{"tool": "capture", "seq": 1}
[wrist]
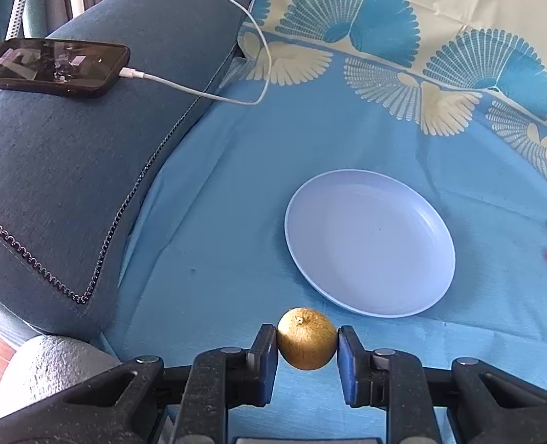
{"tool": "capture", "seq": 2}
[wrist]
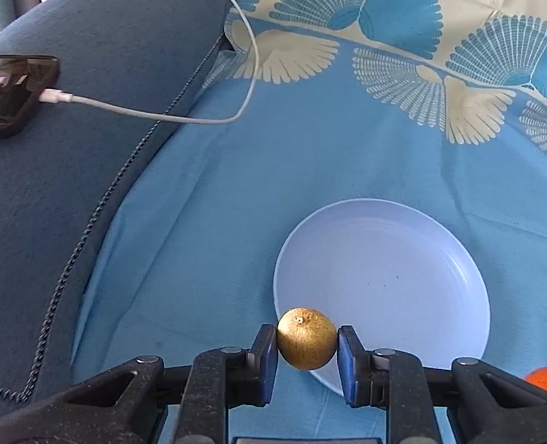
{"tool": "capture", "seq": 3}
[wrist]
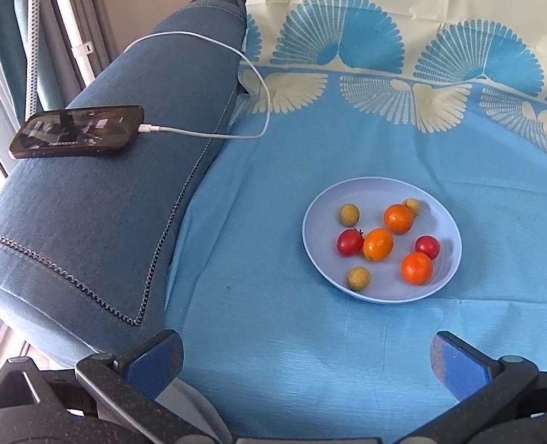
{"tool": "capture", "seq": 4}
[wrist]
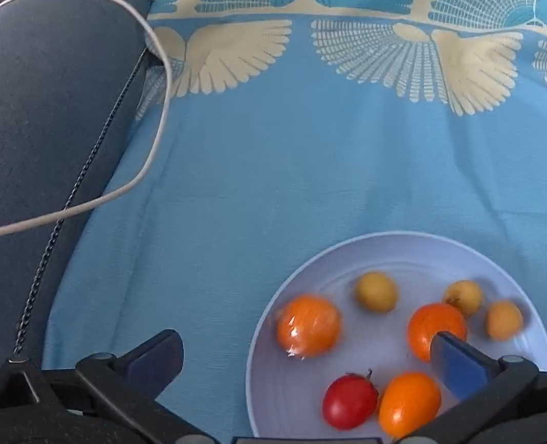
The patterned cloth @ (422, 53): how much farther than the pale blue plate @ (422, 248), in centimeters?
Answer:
12.4 cm
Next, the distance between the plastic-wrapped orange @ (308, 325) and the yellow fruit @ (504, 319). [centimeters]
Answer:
12.3 cm
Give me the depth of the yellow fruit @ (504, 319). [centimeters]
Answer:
19.9 cm
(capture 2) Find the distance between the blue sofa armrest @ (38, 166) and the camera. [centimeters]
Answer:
22.0 cm
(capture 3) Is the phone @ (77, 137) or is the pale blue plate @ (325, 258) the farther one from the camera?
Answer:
the pale blue plate
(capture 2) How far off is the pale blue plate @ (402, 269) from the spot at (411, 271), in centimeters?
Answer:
0.8 cm
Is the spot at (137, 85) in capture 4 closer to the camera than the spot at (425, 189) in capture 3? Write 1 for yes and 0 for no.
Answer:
1
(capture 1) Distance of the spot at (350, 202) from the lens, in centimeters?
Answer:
43.8 cm
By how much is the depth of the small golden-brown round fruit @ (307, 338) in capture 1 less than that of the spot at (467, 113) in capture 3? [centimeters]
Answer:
48.2 cm
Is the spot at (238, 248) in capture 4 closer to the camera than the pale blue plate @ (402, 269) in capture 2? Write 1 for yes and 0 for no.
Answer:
1
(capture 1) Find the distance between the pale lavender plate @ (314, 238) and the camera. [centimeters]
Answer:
40.1 cm
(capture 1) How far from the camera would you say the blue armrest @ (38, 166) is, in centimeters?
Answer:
24.9 cm
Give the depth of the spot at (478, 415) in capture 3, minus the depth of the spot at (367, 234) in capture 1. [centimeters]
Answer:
-35.5 cm
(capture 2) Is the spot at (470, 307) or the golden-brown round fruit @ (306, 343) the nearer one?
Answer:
the golden-brown round fruit @ (306, 343)
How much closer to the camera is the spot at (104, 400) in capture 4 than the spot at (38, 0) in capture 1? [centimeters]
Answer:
51.3 cm
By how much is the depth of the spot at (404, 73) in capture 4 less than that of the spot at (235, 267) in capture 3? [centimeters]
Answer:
9.0 cm
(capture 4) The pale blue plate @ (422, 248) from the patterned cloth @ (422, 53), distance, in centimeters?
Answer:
24.5 cm
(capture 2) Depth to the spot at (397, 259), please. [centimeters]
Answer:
33.6 cm
